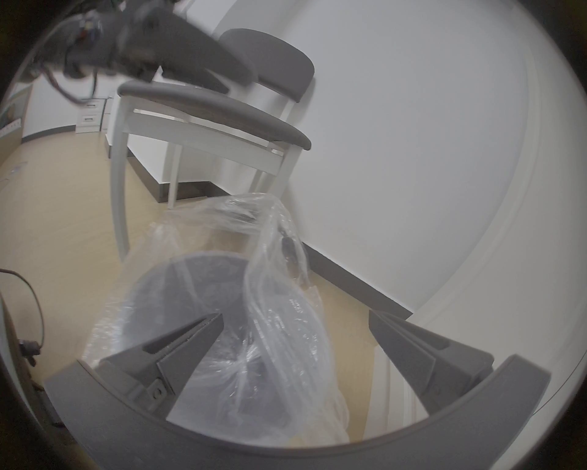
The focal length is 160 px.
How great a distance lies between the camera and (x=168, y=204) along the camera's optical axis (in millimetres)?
581

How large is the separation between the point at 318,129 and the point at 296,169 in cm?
17.8

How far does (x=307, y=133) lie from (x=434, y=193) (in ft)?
1.69

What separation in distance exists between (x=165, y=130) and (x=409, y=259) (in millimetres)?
785

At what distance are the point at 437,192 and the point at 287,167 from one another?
0.53 metres

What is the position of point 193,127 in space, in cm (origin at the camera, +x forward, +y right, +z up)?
(19.9, -16.3, 17.3)

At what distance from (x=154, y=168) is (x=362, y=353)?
1.11m

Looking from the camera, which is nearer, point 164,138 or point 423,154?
point 164,138

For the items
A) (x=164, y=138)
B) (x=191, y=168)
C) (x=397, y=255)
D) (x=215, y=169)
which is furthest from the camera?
(x=215, y=169)

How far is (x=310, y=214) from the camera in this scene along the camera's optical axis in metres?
0.64

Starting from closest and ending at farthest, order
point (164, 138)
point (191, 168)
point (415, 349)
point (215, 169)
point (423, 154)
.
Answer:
point (415, 349) → point (164, 138) → point (423, 154) → point (191, 168) → point (215, 169)

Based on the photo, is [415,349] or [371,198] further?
[371,198]

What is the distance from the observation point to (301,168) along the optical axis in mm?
596

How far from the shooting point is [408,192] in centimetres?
46.8

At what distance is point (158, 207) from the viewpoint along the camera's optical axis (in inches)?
22.19

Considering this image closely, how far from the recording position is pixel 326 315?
508 mm

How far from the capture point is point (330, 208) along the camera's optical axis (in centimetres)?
59.8

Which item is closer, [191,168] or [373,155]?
[373,155]

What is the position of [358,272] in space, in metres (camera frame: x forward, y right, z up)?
(0.621, 0.268, -0.156)

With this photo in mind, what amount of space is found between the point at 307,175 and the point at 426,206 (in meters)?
0.46

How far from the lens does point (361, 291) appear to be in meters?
0.63

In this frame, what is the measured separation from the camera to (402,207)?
0.49 m

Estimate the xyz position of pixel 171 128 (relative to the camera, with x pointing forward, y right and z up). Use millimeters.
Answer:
(185, -199, 171)
